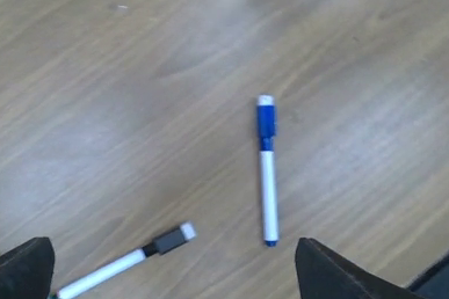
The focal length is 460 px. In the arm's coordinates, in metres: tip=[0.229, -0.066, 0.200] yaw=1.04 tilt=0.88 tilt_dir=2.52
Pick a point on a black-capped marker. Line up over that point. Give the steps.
Black-capped marker: at (125, 263)
Going straight down, the gripper lands at: (157, 216)
Error right in the picture: about -0.023 m
Error up in the picture: about -0.033 m
Picture right, in the arm's axes = (cos(yaw), sin(yaw)) = (cos(1.04), sin(1.04)) = (0.506, 0.862)
Picture up, in the arm's axes = (-sin(yaw), cos(yaw)) = (-0.862, 0.506)
Move = error right * picture right + error up * picture up = -0.023 * (0.506, 0.862) + (-0.033) * (-0.862, 0.506) = (0.017, -0.037) m
Target = tip + move = (0.229, -0.066) + (0.017, -0.037) = (0.246, -0.103) m
Distance to move = sqrt(0.017^2 + (-0.037)^2) = 0.041 m
Lined up already (within 0.02 m)? 0.041 >= 0.02, so no
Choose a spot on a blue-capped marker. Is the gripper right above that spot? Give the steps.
Blue-capped marker: at (266, 168)
Going straight down, the gripper lands at: (157, 216)
Error right in the picture: about 0.080 m
Error up in the picture: about 0.034 m
Picture right, in the arm's axes = (cos(yaw), sin(yaw)) = (cos(1.04), sin(1.04)) = (0.506, 0.862)
Picture up, in the arm's axes = (-sin(yaw), cos(yaw)) = (-0.862, 0.506)
Move = error right * picture right + error up * picture up = 0.080 * (0.506, 0.862) + 0.034 * (-0.862, 0.506) = (0.011, 0.086) m
Target = tip + move = (0.229, -0.066) + (0.011, 0.086) = (0.240, 0.020) m
Distance to move = sqrt(0.011^2 + 0.086^2) = 0.087 m
Lined up (within 0.02 m)? 0.087 >= 0.02, so no
